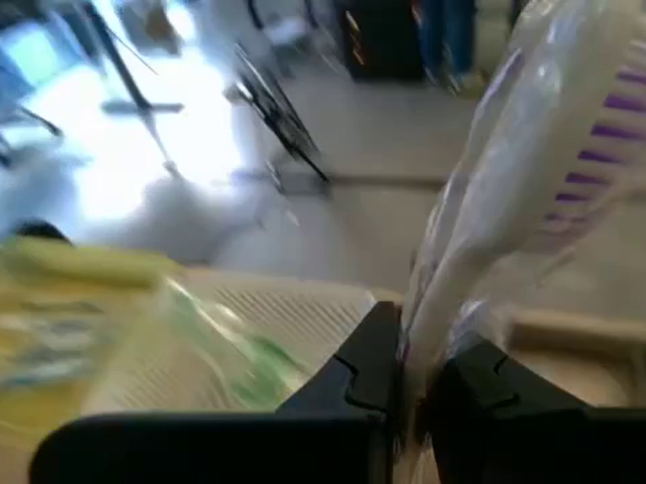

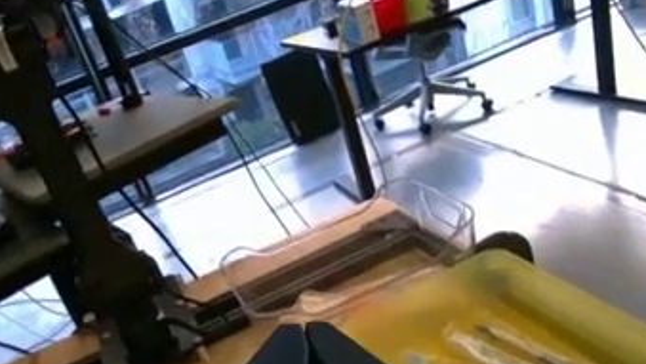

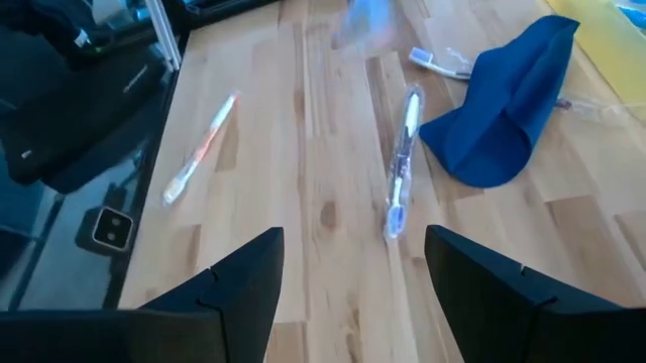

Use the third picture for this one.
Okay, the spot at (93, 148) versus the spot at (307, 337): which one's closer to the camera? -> The spot at (307, 337).
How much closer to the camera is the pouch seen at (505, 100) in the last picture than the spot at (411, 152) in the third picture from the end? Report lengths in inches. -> 72.1 inches.
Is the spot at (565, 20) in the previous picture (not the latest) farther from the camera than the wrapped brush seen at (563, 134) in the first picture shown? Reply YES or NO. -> YES.
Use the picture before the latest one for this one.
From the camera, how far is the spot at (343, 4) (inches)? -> 97.2 inches.
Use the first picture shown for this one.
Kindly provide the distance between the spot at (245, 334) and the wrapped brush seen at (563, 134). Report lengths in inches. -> 13.6 inches.
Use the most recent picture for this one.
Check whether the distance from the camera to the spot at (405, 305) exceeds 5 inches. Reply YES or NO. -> YES.
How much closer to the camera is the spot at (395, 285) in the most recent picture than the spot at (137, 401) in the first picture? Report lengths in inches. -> 3.0 inches.
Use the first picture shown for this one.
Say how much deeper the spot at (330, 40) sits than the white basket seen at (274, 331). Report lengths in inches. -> 113.8 inches.
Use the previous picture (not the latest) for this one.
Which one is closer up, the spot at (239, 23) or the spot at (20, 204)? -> The spot at (20, 204).
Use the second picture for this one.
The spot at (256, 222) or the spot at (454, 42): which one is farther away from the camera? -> The spot at (454, 42).
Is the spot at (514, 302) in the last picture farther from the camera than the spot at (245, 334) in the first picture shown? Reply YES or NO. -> NO.
